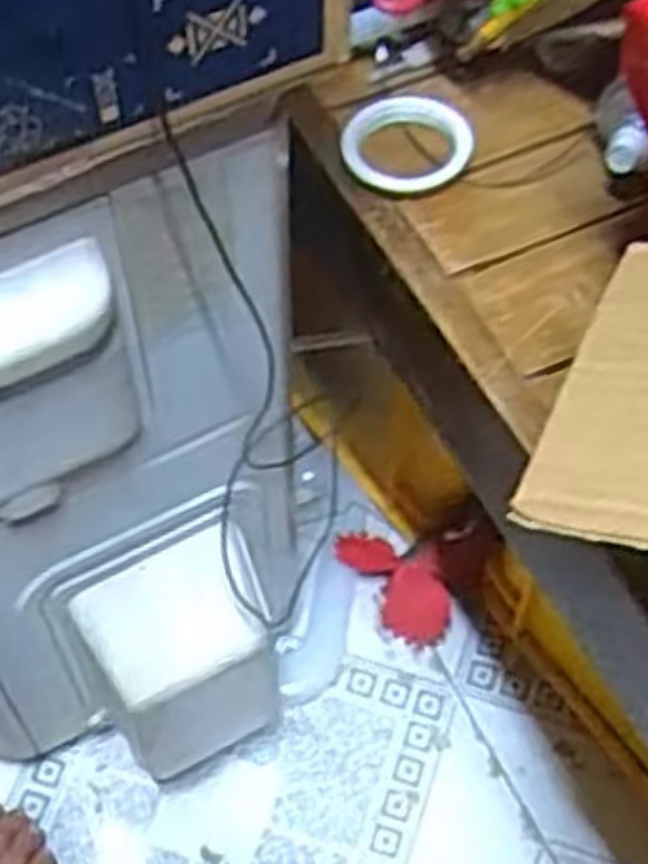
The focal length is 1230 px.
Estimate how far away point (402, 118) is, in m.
0.683
